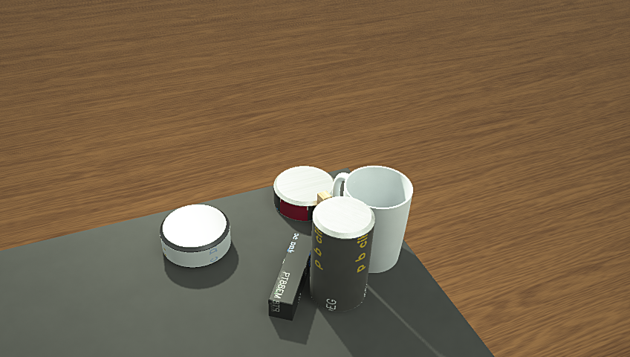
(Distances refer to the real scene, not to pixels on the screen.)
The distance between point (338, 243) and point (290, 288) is 0.096 meters.
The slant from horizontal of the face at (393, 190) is 89 deg.
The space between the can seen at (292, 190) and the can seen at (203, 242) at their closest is 0.076 meters.
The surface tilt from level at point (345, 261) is 90 deg.
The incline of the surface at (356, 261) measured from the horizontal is 90 deg.
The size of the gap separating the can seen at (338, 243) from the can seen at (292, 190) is 0.089 meters.
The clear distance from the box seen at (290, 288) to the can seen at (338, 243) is 0.007 meters.
